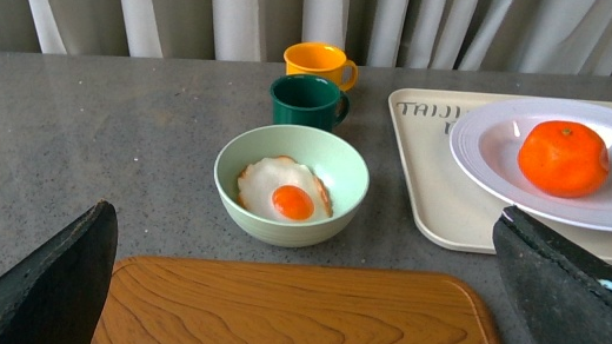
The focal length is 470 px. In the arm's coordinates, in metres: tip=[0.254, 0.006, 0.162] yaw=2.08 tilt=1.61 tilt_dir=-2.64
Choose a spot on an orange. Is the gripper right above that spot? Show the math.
Orange: pixel (563, 157)
Spot straight below the gripper: below the picture
Error right in the picture: about 0.269 m
Error up in the picture: about 0.271 m
Picture right, in the arm's axes = (cos(yaw), sin(yaw)) = (cos(2.08), sin(2.08)) = (-0.487, 0.873)
Picture up, in the arm's axes = (-sin(yaw), cos(yaw)) = (-0.873, -0.487)
Move = error right * picture right + error up * picture up = 0.269 * (-0.487, 0.873) + 0.271 * (-0.873, -0.487) = (-0.368, 0.103) m
Goal = tip + move = (0.254, 0.006) + (-0.368, 0.103) = (-0.114, 0.109) m
Distance to move = sqrt((-0.368)^2 + 0.103^2) = 0.382 m
Lined up (within 0.02 m)? 0.382 >= 0.02, so no
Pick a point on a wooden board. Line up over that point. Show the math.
Wooden board: pixel (284, 331)
Spot straight below the gripper: below the picture
Error right in the picture: about 0.015 m
Error up in the picture: about 0.132 m
Picture right, in the arm's axes = (cos(yaw), sin(yaw)) = (cos(2.08), sin(2.08)) = (-0.487, 0.873)
Picture up, in the arm's axes = (-sin(yaw), cos(yaw)) = (-0.873, -0.487)
Move = error right * picture right + error up * picture up = 0.015 * (-0.487, 0.873) + 0.132 * (-0.873, -0.487) = (-0.123, -0.051) m
Goal = tip + move = (0.254, 0.006) + (-0.123, -0.051) = (0.131, -0.045) m
Distance to move = sqrt((-0.123)^2 + (-0.051)^2) = 0.133 m
Lined up before moving (within 0.02 m)? 0.133 >= 0.02, so no
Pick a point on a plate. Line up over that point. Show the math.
Plate: pixel (490, 166)
Spot straight below the gripper: below the picture
Error right in the picture: about 0.235 m
Error up in the picture: about 0.318 m
Picture right, in the arm's axes = (cos(yaw), sin(yaw)) = (cos(2.08), sin(2.08)) = (-0.487, 0.873)
Picture up, in the arm's axes = (-sin(yaw), cos(yaw)) = (-0.873, -0.487)
Move = error right * picture right + error up * picture up = 0.235 * (-0.487, 0.873) + 0.318 * (-0.873, -0.487) = (-0.392, 0.050) m
Goal = tip + move = (0.254, 0.006) + (-0.392, 0.050) = (-0.138, 0.056) m
Distance to move = sqrt((-0.392)^2 + 0.050^2) = 0.395 m
Lined up before moving (within 0.02 m)? 0.395 >= 0.02, so no
